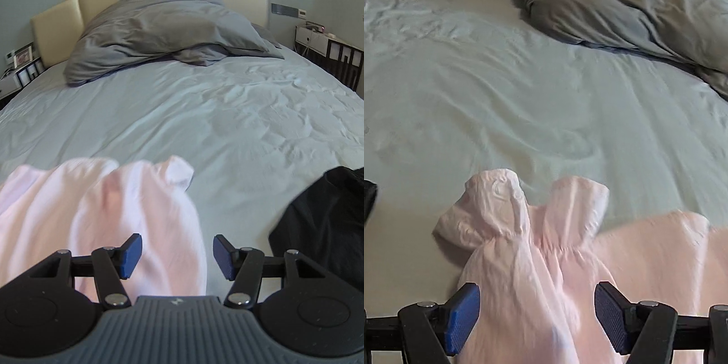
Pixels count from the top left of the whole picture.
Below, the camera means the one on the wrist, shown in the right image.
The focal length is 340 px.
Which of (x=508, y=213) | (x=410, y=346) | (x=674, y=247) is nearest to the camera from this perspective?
(x=410, y=346)

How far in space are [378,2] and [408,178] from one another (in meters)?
0.709

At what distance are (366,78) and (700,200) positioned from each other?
0.517 m

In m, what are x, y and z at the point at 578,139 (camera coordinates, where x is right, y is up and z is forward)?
(0.043, 0.057, 0.447)

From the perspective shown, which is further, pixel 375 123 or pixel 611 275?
pixel 375 123

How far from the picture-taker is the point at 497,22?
2.450ft

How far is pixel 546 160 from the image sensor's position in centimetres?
39.3

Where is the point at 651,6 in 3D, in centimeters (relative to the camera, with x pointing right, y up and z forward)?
(28.6, 48.2, 79.1)

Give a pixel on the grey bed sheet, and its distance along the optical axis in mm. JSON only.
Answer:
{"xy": [492, 80], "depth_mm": 508}

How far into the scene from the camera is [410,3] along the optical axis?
29.35 inches

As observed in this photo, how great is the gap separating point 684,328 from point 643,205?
0.309 metres

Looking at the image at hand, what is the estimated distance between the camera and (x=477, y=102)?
0.447 metres

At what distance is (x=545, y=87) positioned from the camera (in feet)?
1.767

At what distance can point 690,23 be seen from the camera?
80.5cm

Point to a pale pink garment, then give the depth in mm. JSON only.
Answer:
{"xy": [694, 268], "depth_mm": 305}

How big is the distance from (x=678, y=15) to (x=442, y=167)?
80.2cm

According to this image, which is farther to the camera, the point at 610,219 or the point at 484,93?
the point at 484,93

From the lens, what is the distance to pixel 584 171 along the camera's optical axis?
0.401 metres

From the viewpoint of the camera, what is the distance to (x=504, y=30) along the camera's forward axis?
0.720m
